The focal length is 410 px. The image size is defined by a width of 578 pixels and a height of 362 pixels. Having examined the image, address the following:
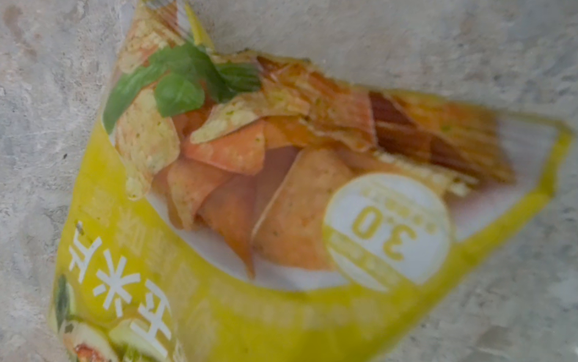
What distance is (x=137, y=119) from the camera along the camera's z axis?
0.359 feet

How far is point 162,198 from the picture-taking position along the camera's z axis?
102 mm

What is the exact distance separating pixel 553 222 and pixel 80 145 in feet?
0.53

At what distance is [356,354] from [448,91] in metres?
0.08

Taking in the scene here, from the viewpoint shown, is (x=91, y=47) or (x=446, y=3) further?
(x=91, y=47)

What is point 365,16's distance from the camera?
0.13 m

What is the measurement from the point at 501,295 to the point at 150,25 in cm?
12.4

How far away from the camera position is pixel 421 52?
0.411ft

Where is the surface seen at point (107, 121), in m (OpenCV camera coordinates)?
(-0.056, -0.017, 0.118)

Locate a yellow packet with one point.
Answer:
(291,219)

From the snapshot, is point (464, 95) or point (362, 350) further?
point (464, 95)

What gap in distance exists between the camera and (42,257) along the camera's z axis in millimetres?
173

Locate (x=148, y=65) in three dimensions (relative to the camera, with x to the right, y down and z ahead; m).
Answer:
(-0.042, -0.032, 0.114)

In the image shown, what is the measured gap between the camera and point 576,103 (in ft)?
0.38

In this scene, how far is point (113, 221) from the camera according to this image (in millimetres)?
119

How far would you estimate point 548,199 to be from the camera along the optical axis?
11.9 cm

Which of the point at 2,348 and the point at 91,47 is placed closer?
the point at 91,47

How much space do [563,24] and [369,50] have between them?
4.6cm
